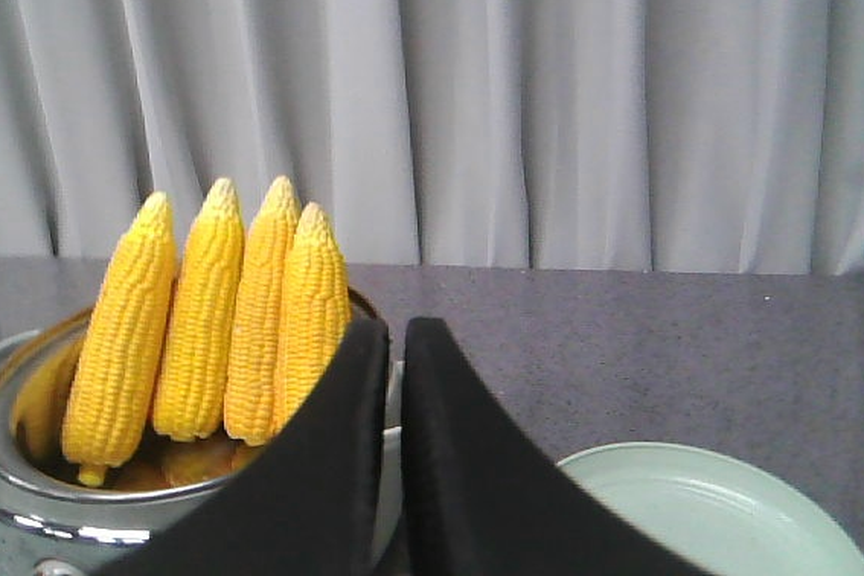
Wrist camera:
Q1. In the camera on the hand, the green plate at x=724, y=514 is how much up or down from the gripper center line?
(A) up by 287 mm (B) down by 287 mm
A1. B

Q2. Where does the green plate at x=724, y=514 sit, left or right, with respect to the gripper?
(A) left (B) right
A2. B

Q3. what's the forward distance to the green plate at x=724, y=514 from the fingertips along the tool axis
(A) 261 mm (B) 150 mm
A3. A

